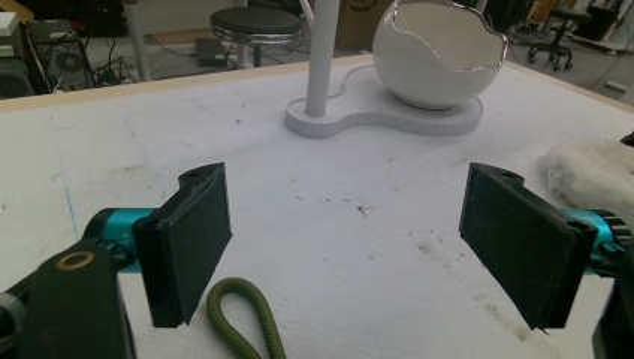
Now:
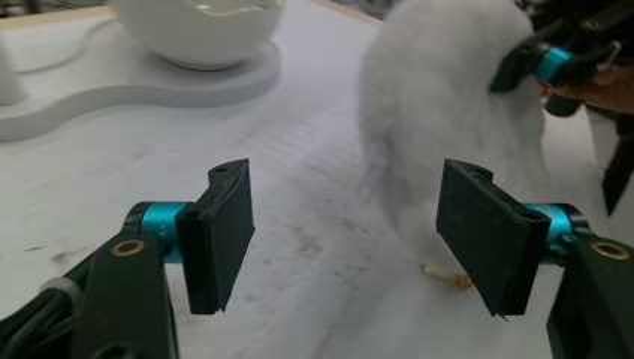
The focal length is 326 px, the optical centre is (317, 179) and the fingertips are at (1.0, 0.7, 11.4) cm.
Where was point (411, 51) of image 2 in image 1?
out of view
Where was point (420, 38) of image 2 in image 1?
out of view
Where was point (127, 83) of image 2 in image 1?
[378, 111]
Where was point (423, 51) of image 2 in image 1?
out of view
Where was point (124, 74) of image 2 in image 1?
[374, 105]
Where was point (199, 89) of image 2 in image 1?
[425, 121]
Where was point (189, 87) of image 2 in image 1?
[418, 119]
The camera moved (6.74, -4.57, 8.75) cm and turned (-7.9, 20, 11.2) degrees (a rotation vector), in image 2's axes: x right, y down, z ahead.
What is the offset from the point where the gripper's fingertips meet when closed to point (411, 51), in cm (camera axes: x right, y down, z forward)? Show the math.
Match in image 1: out of view, so can't triangulate
Depth ~ 15.0 cm
Right of the camera = (x - centre x) * depth / focal length = (411 - 317) * 15.0 / 326 = 4.3 cm
Down from the camera = (y - centre y) * depth / focal length = (51 - 179) * 15.0 / 326 = -5.9 cm
Offset = (right, down, depth) - fingertips = (4.3, -5.9, 15.0) - (1.0, 0.7, 11.4) = (3.3, -6.6, 3.6) cm
Would the fingertips close on that exact spot? no
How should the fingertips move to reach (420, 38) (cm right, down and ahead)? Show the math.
Match in image 1: out of view, so can't triangulate
Depth ~ 15.1 cm
Right of the camera = (x - centre x) * depth / focal length = (420 - 317) * 15.1 / 326 = 4.8 cm
Down from the camera = (y - centre y) * depth / focal length = (38 - 179) * 15.1 / 326 = -6.5 cm
Offset = (right, down, depth) - fingertips = (4.8, -6.5, 15.1) - (1.0, 0.7, 11.4) = (3.8, -7.2, 3.7) cm
Would the fingertips close on that exact spot? no
